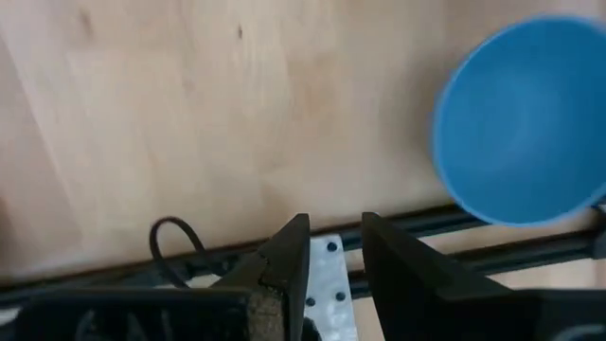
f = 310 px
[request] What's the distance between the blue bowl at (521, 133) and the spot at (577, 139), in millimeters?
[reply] 39 millimeters
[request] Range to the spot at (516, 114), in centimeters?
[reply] 27.4 centimeters
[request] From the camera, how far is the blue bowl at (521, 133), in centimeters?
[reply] 27.6 centimeters
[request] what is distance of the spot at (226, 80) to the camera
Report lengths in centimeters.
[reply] 26.5 centimeters
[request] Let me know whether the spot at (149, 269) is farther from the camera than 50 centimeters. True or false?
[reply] false
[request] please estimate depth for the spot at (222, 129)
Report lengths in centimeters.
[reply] 27.5 centimeters
